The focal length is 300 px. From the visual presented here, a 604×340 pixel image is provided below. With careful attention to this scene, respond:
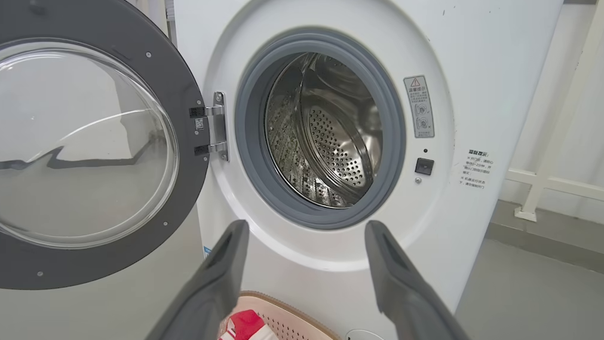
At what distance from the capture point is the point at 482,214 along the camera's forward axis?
0.364 metres

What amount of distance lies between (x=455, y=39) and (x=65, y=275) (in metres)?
0.633

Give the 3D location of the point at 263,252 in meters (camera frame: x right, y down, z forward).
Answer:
(-0.084, 0.177, 0.611)

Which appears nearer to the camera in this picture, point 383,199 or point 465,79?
point 465,79

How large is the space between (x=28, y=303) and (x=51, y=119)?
628 mm

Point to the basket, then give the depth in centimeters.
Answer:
(310,327), 52.2 centimeters

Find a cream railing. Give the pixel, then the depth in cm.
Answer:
[566,109], 97.4 cm

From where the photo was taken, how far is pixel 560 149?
100.8cm

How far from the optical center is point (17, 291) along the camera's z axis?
72.1 centimetres

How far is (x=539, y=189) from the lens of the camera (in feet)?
3.467

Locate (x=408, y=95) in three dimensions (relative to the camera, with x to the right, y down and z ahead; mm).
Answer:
(138, -95, 396)

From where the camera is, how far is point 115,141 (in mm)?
447

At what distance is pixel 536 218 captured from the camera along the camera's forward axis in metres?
1.086

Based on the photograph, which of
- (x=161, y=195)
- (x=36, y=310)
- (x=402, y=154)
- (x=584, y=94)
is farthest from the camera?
(x=584, y=94)

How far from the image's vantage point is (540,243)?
0.988 meters

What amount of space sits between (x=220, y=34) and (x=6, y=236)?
43.7 cm

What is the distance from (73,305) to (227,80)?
0.690m

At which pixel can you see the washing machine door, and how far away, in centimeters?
(52, 133), 38.9 centimeters

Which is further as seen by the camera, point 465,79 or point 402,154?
point 402,154

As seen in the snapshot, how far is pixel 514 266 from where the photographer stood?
930 mm
